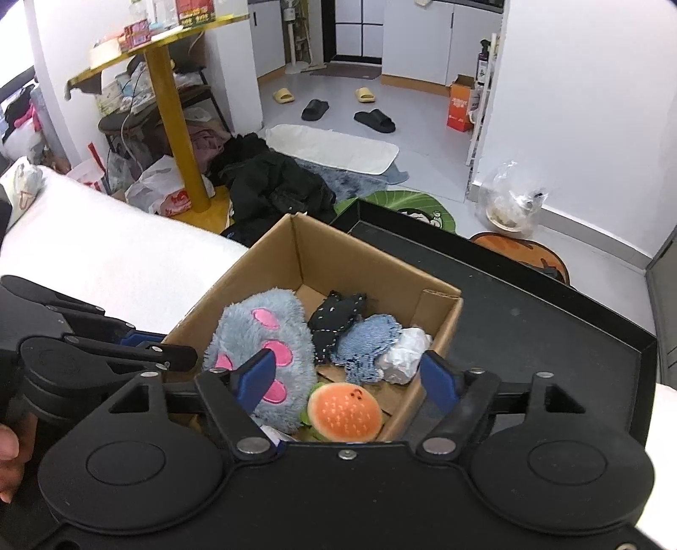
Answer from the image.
greater camera distance (the surface at [202, 73], the surface at [121, 204])	The surface at [202, 73].
the surface at [374, 86] depth (from camera)	192 centimeters.
the surface at [347, 178] z distance from camera	120 centimeters.
measured depth of the surface at [355, 419]	21 centimeters.
farther from viewpoint the surface at [317, 259] vs the surface at [284, 108]	The surface at [284, 108].
point-to-point distance the surface at [374, 86]–the surface at [317, 259]	214 centimeters.
